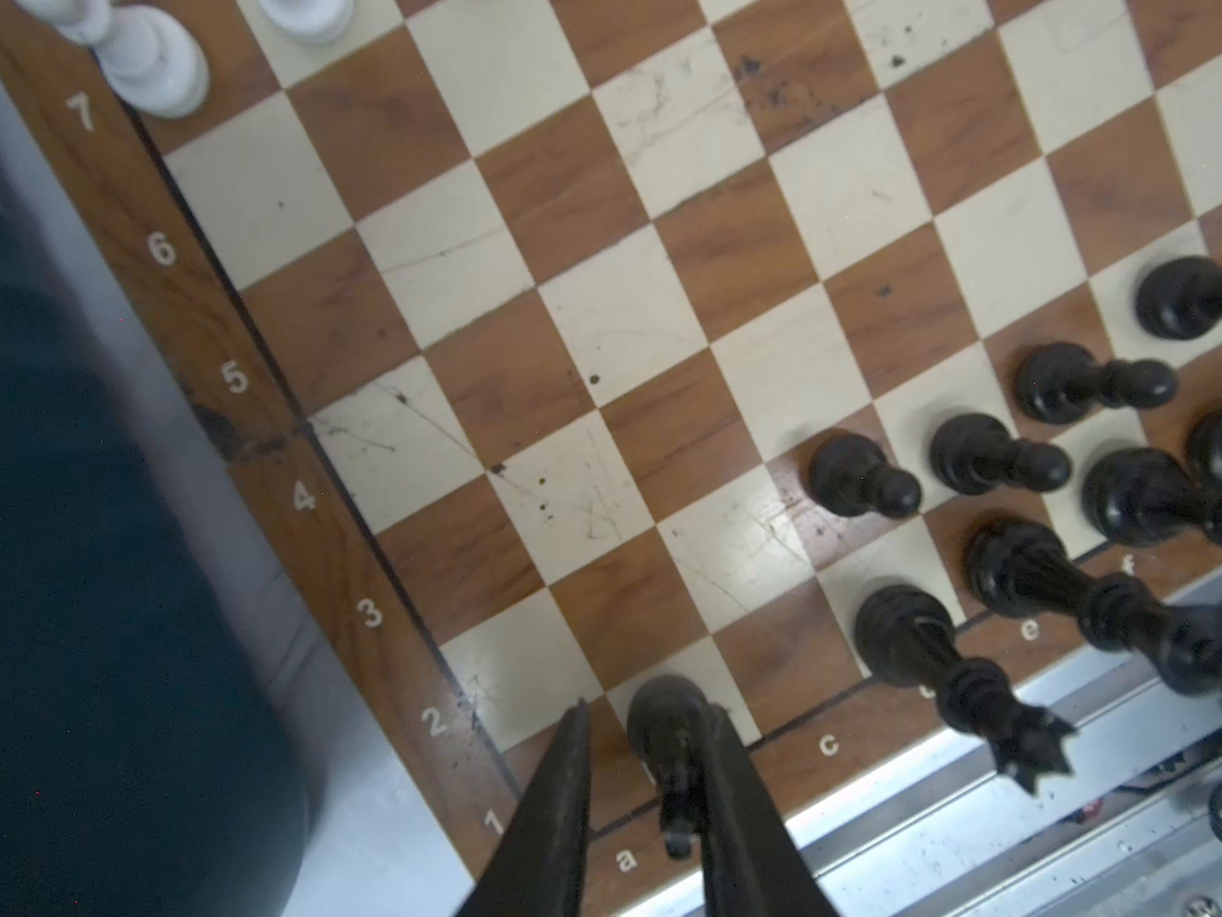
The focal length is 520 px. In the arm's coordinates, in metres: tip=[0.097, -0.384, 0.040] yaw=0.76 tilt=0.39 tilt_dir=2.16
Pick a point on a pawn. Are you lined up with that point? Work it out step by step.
Pawn: at (1061, 380)
Going straight down, the gripper lands at: (636, 701)
Offset right in the picture: about 0.084 m
Offset up in the picture: about 0.062 m
Picture right, in the arm's axes = (cos(yaw), sin(yaw)) = (cos(0.76), sin(0.76)) = (0.725, 0.689)
Picture up, in the arm's axes = (-sin(yaw), cos(yaw)) = (-0.689, 0.725)
Move = offset right * picture right + offset up * picture up = 0.084 * (0.725, 0.689) + 0.062 * (-0.689, 0.725) = (0.018, 0.103) m
Goal = tip + move = (0.097, -0.384) + (0.018, 0.103) = (0.115, -0.281) m
Length of the move = sqrt(0.018^2 + 0.103^2) = 0.105 m
Lined up (within 0.02 m)? 0.105 >= 0.02, so no
